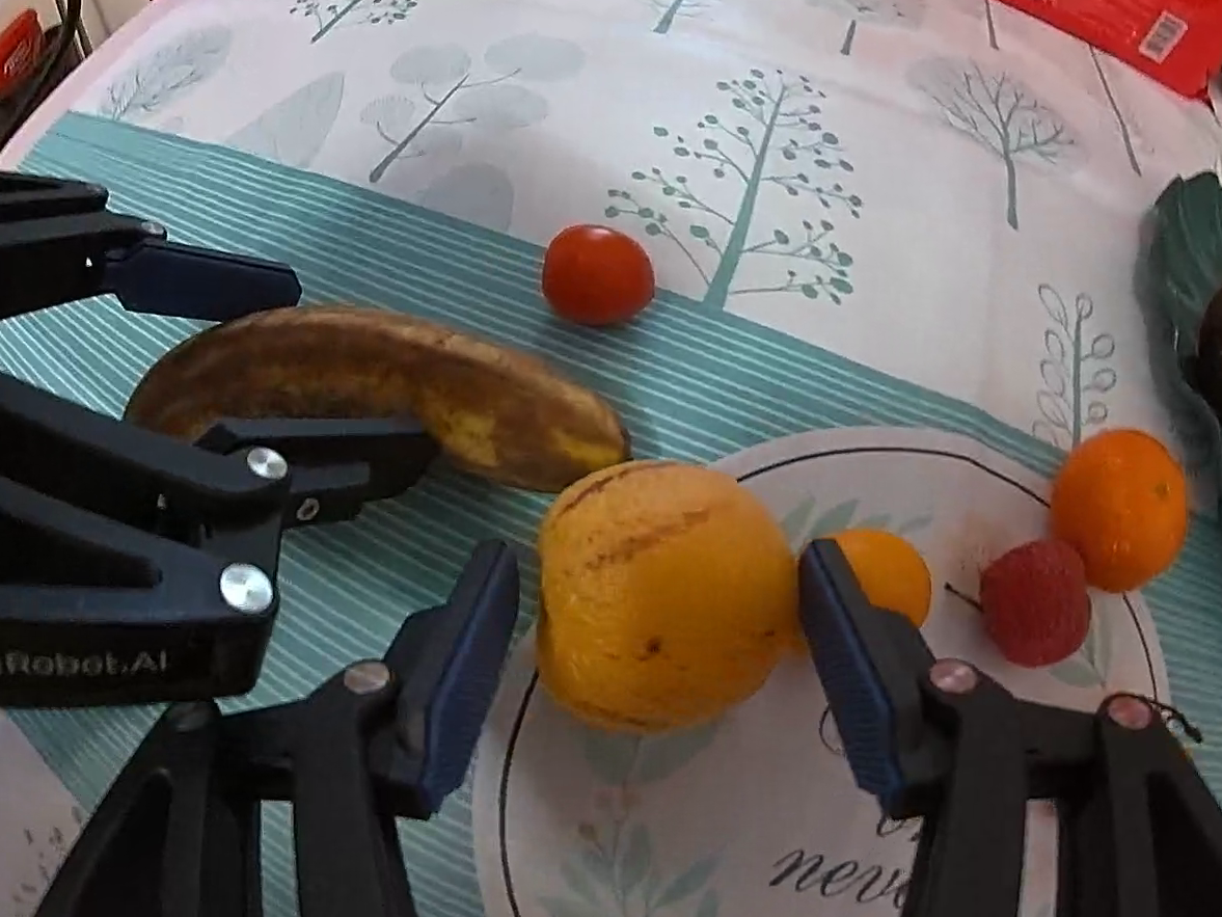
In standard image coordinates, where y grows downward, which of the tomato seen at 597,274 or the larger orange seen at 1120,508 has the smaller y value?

the tomato

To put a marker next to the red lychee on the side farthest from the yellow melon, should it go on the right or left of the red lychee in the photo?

right

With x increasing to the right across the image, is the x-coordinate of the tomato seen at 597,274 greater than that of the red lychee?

no

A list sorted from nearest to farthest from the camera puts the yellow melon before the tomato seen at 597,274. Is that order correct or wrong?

correct

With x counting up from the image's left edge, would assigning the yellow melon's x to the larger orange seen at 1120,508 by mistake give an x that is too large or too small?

too small

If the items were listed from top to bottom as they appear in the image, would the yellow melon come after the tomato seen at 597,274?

yes

